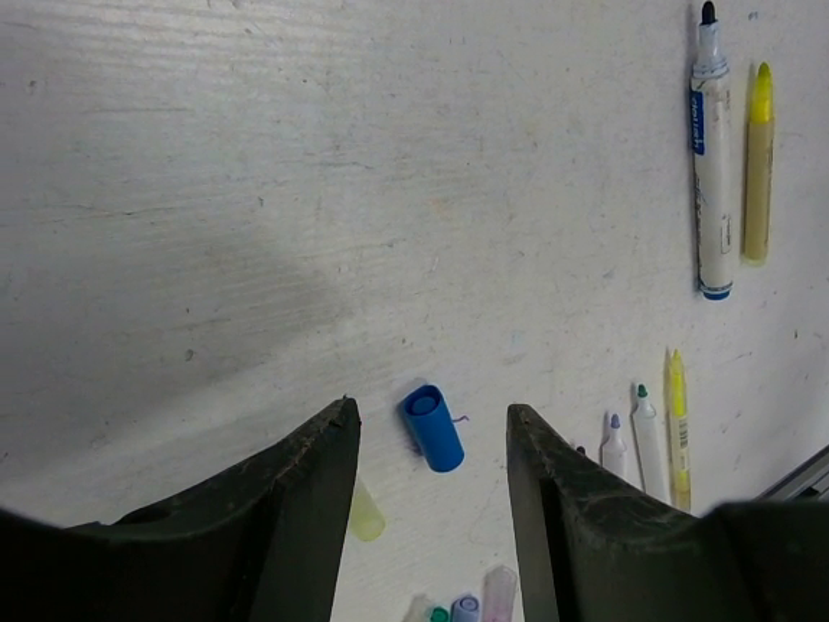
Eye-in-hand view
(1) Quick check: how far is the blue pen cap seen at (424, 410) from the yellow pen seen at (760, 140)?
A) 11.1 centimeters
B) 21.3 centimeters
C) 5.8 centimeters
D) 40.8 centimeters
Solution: B)
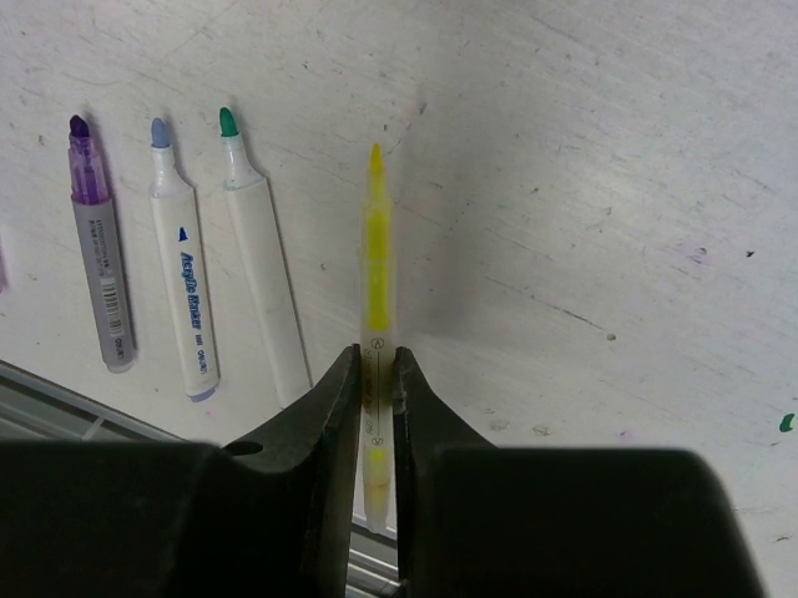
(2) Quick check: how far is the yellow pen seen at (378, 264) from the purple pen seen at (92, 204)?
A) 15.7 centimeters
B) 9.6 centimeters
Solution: B)
